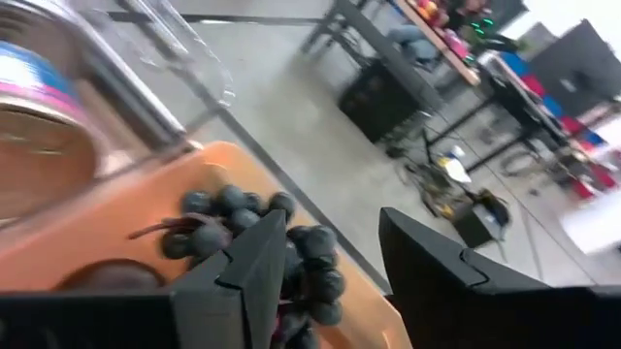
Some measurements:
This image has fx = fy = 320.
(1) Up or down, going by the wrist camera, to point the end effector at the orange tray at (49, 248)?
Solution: down
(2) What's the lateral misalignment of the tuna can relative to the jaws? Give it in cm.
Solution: 12.4 to the left
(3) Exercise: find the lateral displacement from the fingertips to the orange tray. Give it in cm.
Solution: 11.2 to the left
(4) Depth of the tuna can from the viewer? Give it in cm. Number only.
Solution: 13.6
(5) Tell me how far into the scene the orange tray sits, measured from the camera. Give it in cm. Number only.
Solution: 12.2
